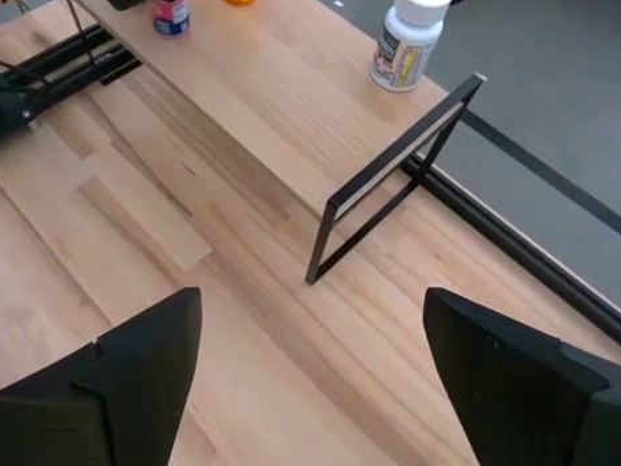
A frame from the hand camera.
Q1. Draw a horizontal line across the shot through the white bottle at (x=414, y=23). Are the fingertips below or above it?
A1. Below

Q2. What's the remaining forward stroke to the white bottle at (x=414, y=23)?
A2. 12.0 inches

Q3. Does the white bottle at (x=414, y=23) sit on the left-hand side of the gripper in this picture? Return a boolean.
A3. False

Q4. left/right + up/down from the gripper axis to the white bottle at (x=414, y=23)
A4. 4.1 inches right, 3.6 inches up

